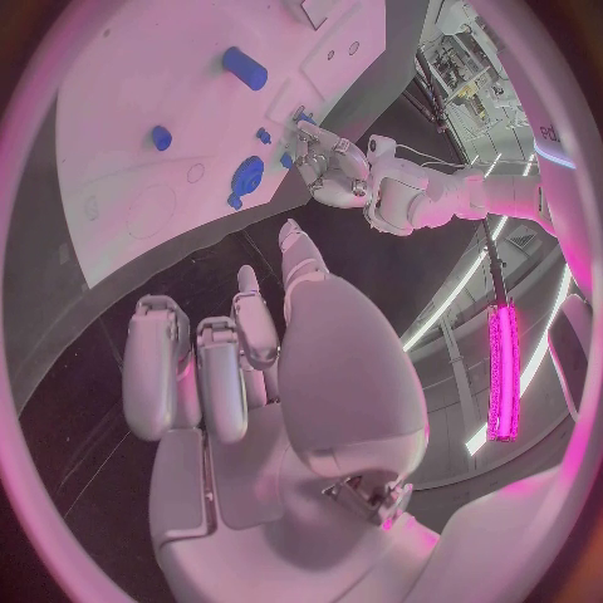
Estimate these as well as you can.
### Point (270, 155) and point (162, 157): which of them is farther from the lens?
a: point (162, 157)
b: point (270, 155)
b

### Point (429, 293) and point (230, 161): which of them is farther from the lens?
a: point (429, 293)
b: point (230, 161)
a

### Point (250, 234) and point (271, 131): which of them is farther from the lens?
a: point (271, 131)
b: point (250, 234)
b

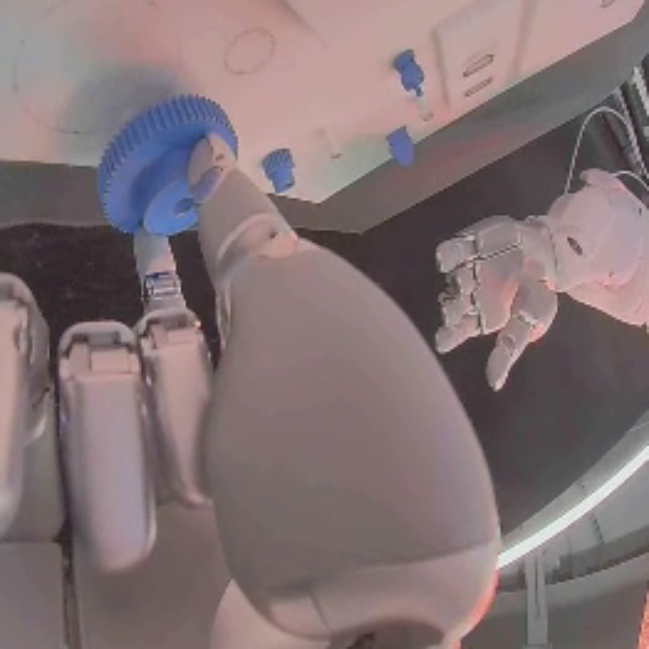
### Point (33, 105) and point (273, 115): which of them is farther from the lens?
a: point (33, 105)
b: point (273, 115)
b

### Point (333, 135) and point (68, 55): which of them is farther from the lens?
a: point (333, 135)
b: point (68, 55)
a

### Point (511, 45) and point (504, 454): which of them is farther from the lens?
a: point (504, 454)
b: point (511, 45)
a

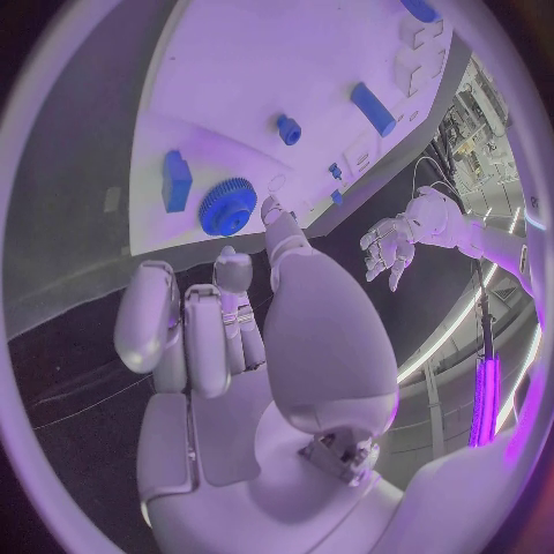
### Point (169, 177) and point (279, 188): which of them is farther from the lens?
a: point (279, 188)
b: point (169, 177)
a

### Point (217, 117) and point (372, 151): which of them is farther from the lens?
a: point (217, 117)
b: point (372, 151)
b

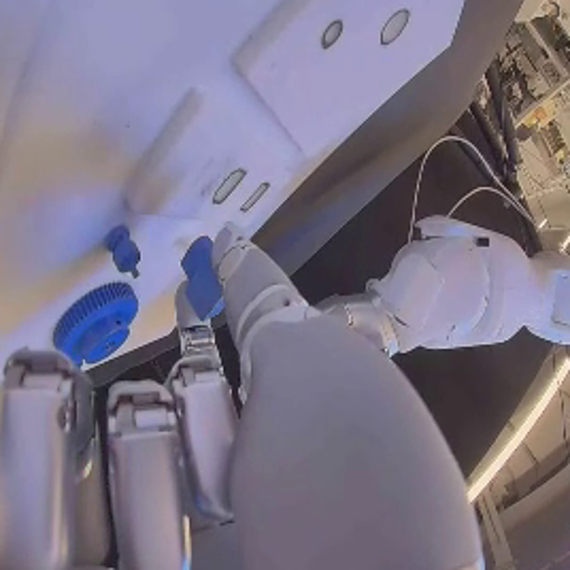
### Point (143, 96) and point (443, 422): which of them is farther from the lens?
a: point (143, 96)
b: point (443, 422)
b

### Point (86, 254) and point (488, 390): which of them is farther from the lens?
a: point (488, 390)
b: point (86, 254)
a

